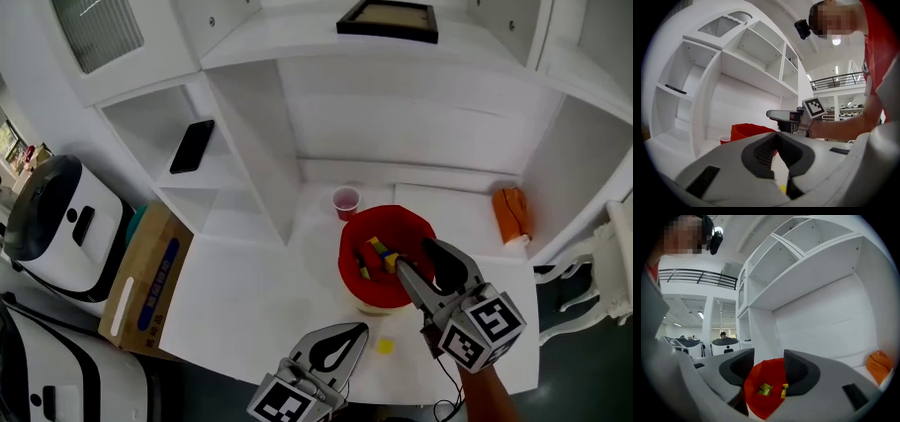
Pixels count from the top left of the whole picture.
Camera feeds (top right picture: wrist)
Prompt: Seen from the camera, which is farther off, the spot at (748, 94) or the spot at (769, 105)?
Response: The spot at (769, 105)

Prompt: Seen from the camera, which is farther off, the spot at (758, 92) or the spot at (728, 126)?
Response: The spot at (758, 92)

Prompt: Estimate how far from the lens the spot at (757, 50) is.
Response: 44.3 centimetres

